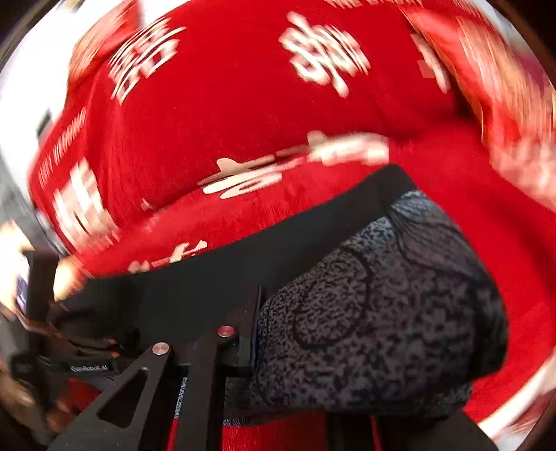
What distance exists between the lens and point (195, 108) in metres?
0.36

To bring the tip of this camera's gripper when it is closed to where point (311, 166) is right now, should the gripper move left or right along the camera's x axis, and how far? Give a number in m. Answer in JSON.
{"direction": "right", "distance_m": 0.065}

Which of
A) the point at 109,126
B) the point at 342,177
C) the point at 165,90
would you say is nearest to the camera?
the point at 342,177

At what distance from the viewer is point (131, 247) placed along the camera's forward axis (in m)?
0.39

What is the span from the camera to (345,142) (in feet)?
1.22

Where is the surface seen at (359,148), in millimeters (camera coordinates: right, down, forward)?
(153, -156, 334)

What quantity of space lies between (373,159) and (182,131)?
372 millimetres

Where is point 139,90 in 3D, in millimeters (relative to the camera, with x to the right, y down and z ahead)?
(-319, -350, 347)

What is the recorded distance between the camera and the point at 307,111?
13.94 inches

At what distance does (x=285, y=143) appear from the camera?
0.40 m

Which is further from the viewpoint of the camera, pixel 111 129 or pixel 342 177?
pixel 111 129

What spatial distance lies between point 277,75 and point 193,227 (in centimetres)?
32.0

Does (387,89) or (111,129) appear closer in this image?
(387,89)

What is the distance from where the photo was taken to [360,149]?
1.084 ft

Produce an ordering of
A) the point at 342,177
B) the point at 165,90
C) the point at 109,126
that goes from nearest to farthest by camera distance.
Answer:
the point at 342,177 < the point at 165,90 < the point at 109,126

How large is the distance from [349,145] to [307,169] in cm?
10.3

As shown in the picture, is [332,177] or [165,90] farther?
[165,90]

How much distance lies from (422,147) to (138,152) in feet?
1.99

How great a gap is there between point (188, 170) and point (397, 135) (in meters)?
0.46

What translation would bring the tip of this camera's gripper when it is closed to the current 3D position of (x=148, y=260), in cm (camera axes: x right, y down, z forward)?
(-19.9, 0.1, 17.0)

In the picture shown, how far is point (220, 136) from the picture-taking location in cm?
38.9

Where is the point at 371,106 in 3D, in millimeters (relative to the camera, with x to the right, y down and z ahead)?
(193, -255, 329)

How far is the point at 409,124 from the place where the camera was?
327 millimetres

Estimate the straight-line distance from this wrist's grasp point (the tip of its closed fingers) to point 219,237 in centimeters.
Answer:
15.5

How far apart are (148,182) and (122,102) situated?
242mm

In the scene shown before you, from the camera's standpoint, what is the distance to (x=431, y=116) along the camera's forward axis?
0.31 meters
